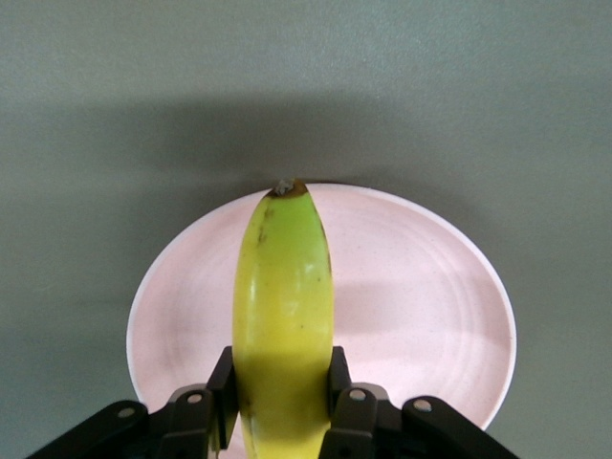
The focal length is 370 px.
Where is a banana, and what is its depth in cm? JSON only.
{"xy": [283, 287], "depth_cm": 12.9}
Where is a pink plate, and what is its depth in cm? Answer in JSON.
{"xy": [426, 319], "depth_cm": 19.9}
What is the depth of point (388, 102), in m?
0.167
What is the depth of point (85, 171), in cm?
18.0
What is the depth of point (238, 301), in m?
0.136
